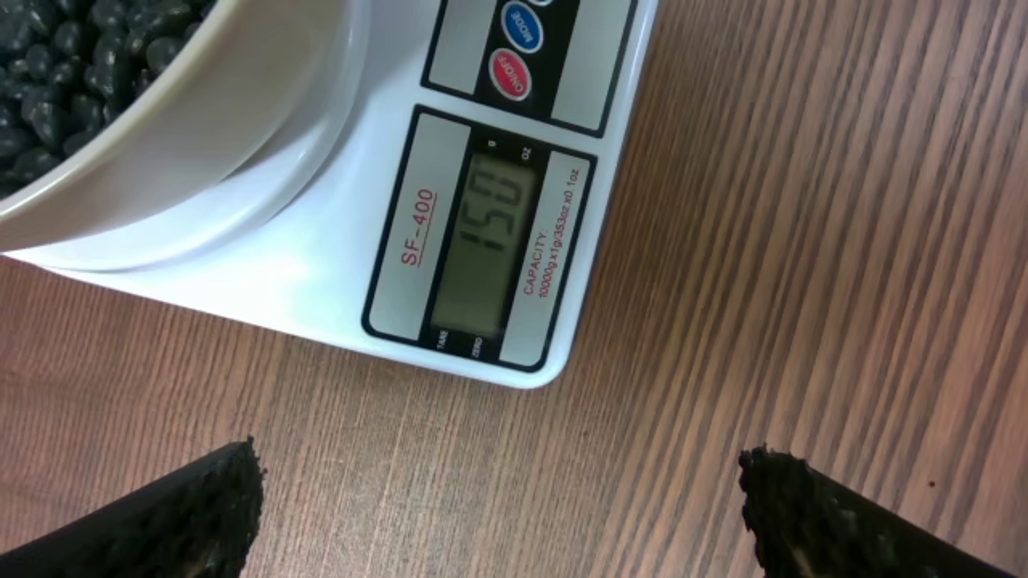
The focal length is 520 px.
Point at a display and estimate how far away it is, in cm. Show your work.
Position in the image: (484, 256)
Edge pixels: (466, 331), (506, 163)
Size in pixels = √((506 − 466)² + (331 − 163)²) = 173 px
Actual size ≈ 5.1 cm
Depth = focal length × actual size / size in pixels = 520 × 5.1 / 173 = 15.3 cm
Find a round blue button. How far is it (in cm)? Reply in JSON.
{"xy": [522, 24], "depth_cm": 15.1}
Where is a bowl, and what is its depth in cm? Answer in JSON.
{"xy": [222, 97], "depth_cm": 8.0}
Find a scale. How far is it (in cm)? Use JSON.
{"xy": [391, 241], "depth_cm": 15.1}
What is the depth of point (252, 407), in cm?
17.4
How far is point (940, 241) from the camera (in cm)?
17.2
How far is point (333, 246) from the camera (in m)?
0.15
